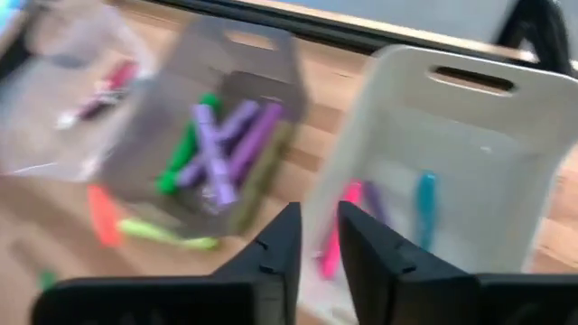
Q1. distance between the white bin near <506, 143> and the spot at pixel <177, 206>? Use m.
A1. About 0.324 meters.

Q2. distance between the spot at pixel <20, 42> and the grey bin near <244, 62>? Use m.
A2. About 0.463 meters.

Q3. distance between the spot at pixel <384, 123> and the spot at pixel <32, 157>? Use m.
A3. About 0.500 meters.

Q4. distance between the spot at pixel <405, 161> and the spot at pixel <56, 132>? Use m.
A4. About 0.487 meters.

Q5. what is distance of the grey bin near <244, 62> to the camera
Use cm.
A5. About 33.7 centimeters.

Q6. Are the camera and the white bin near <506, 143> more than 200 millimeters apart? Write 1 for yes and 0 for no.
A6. 1

